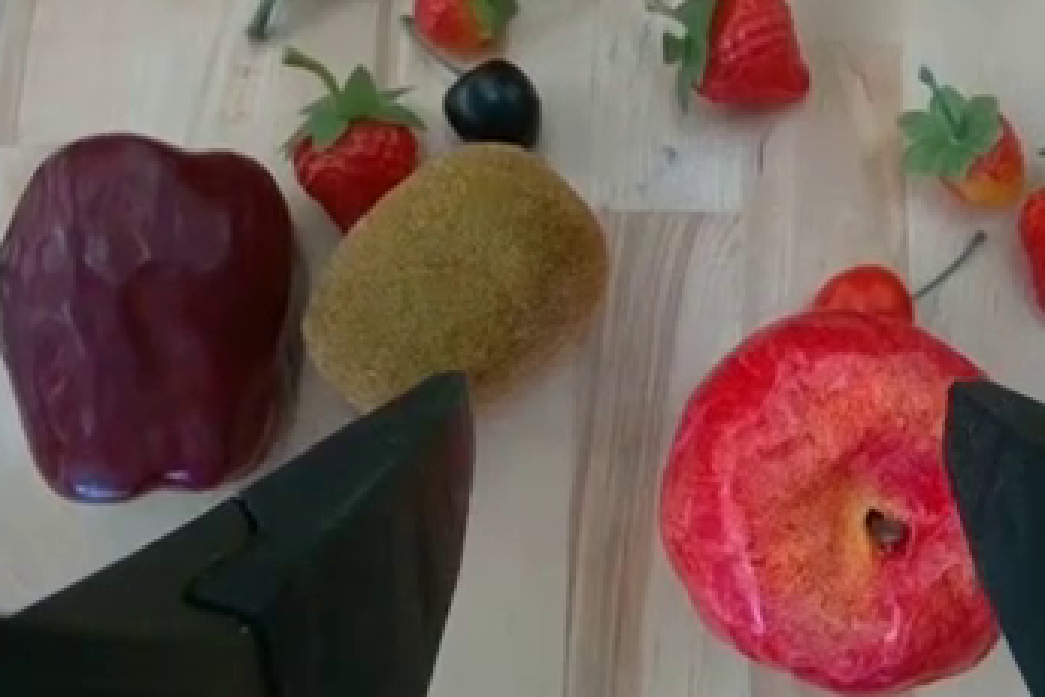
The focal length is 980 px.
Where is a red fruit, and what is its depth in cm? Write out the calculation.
Pixel: (822, 495)
Endpoints: (811, 307), (835, 688)
Apparent span = sqrt((835 - 811)^2 + (688 - 307)^2) = 382 px
Real span ≈ 7.3 cm
Depth = focal length * real span / apparent span = 980 * 7.3 / 382 = 18.7 cm
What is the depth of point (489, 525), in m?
0.25
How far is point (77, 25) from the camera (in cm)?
28.4
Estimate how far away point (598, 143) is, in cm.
26.8
